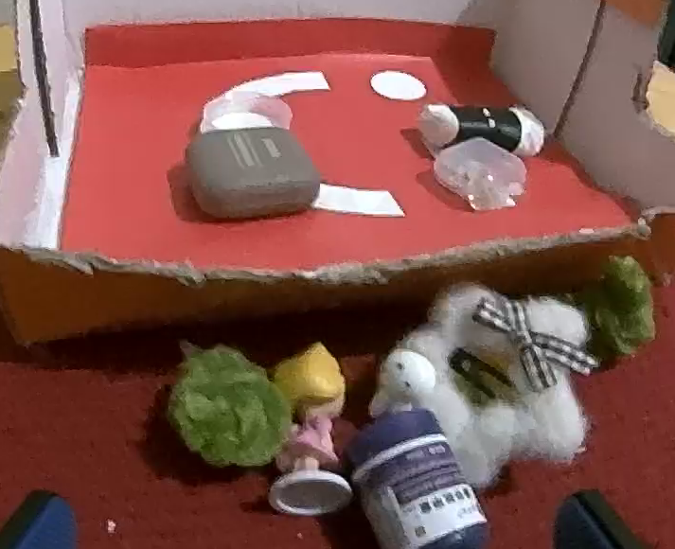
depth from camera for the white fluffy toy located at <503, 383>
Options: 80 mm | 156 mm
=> 156 mm
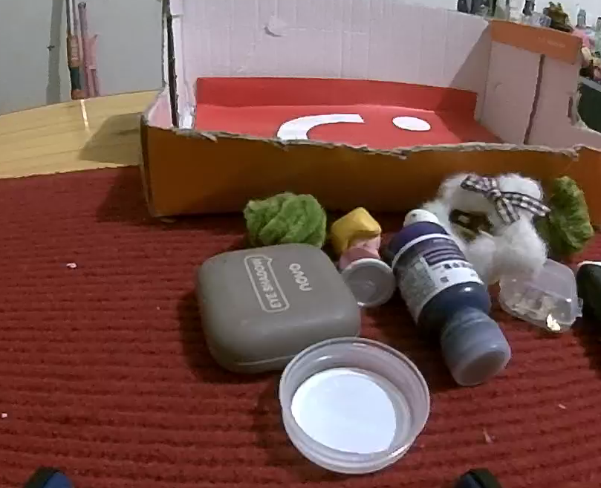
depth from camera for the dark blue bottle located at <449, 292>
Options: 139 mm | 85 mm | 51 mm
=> 139 mm
